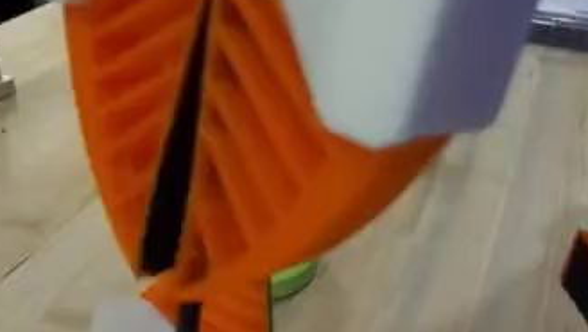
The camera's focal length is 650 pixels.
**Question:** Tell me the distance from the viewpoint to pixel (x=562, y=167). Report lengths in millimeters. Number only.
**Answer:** 569

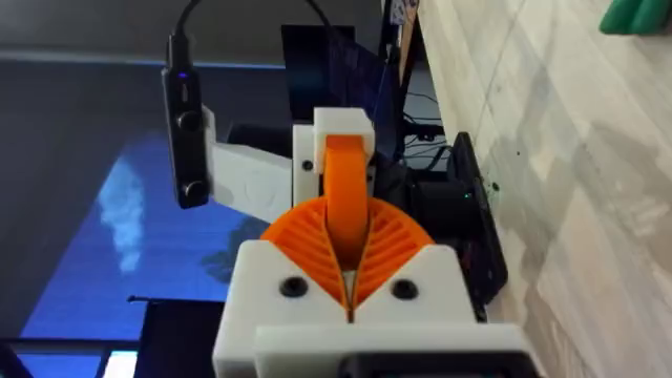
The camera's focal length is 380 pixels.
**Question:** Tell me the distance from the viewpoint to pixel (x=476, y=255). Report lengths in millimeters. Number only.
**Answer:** 407

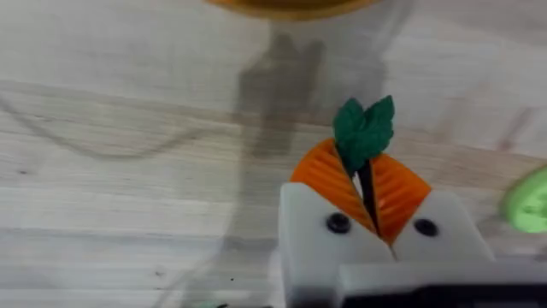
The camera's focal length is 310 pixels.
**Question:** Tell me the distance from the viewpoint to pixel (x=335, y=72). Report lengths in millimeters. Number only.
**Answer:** 227

